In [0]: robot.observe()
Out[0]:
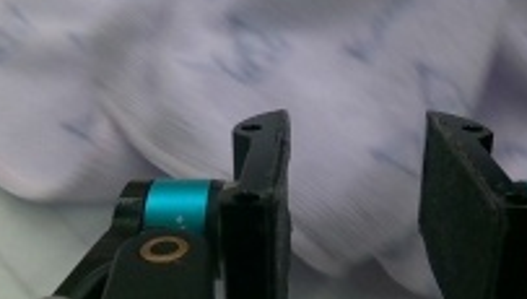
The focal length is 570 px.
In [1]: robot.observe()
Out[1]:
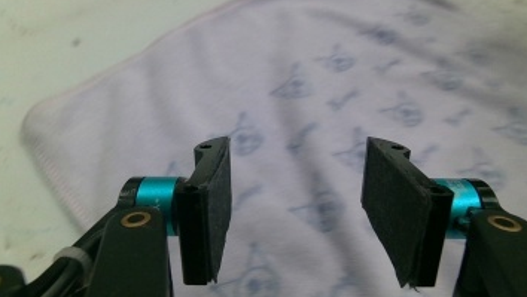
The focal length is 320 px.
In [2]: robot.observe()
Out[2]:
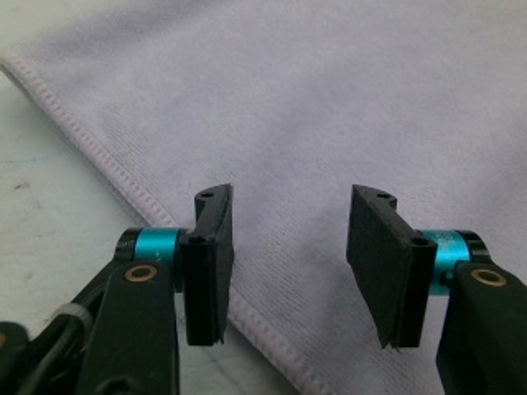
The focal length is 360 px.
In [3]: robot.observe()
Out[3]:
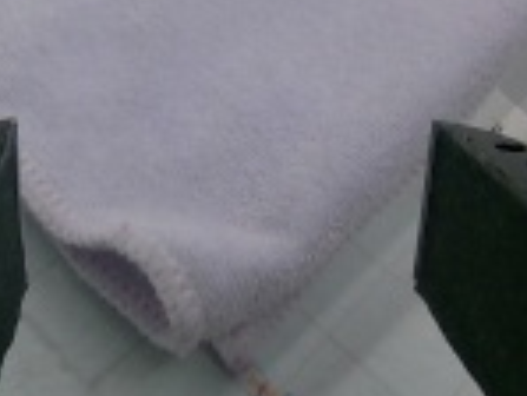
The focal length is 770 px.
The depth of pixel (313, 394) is 14.7 cm.
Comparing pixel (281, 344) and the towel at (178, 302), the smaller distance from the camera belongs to the towel at (178, 302).
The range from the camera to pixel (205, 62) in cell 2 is 15.9 cm.
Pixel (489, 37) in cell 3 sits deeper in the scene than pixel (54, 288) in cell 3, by 3.7 cm.
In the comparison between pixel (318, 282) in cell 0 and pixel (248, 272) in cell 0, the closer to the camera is pixel (248, 272) in cell 0.
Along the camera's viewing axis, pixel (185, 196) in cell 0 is 8.3 cm out.
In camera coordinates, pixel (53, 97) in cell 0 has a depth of 20.4 cm.
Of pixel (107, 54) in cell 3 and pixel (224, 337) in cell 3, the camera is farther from pixel (107, 54) in cell 3.
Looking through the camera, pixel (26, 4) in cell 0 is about 23.0 cm away.
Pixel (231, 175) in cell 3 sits 15.3 cm from the camera.
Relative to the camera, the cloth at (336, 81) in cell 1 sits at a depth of 22.7 cm.
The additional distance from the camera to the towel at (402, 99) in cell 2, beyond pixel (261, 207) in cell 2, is 4.6 cm.
